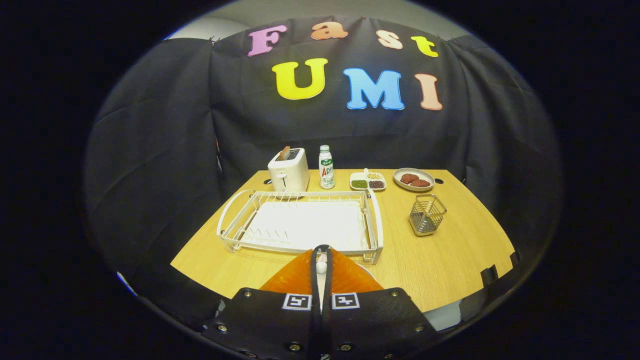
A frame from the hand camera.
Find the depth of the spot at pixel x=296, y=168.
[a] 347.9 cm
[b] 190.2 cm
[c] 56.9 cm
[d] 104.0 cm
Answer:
c
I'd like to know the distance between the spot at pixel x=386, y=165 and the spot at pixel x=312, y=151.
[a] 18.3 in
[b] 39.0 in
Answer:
a
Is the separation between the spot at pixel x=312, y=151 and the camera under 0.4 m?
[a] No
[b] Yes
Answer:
a
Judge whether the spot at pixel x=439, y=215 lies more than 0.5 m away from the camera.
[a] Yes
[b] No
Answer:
b
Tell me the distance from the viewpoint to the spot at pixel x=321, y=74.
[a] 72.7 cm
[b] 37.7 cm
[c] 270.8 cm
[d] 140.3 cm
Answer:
a
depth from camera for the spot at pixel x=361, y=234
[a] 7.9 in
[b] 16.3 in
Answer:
b
